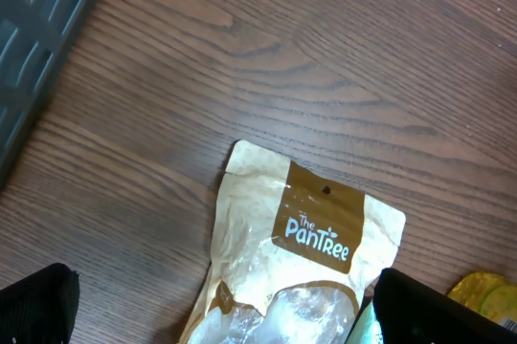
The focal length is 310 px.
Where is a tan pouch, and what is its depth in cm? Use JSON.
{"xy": [307, 235], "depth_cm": 21.6}
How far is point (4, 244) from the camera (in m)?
0.226
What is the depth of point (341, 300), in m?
0.226
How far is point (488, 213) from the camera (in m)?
0.261
